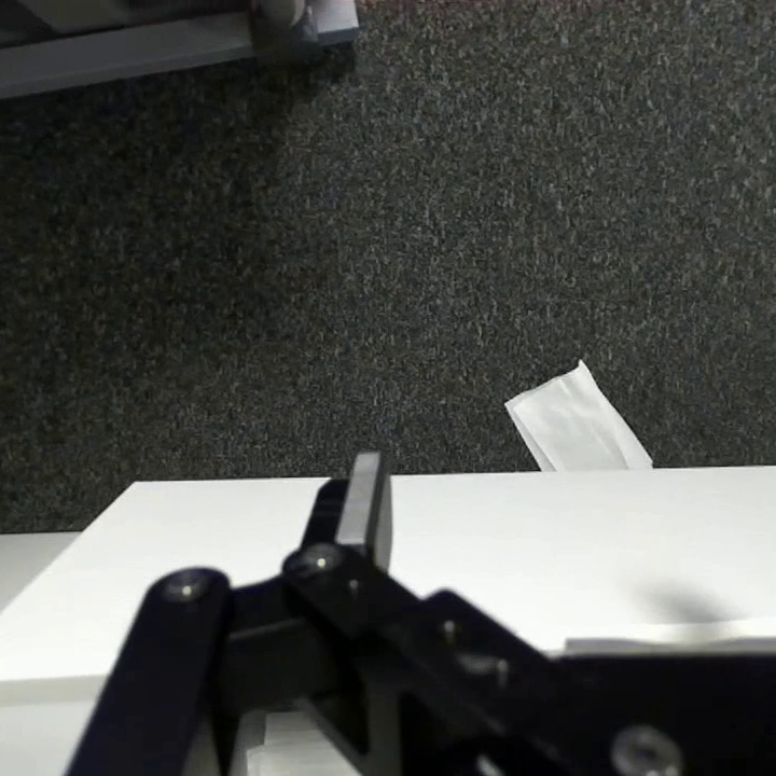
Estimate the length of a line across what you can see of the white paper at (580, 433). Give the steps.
Real size ≈ 13.7 cm
Edges: (535, 461), (617, 412)
Size in pixels = √((617 - 535)² + (461 - 412)²) = 96 px
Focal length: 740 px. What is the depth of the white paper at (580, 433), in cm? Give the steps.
Distance from the camera = focal length × real size / size in pixels = 740 × 13.7 / 96 = 105.6 cm
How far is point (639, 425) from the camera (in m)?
1.09
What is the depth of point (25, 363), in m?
0.98
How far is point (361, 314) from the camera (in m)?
1.02
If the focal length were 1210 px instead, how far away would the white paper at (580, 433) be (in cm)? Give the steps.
Distance from the camera = focal length × real size / size in pixels = 1210 × 13.7 / 96 = 172.7 cm
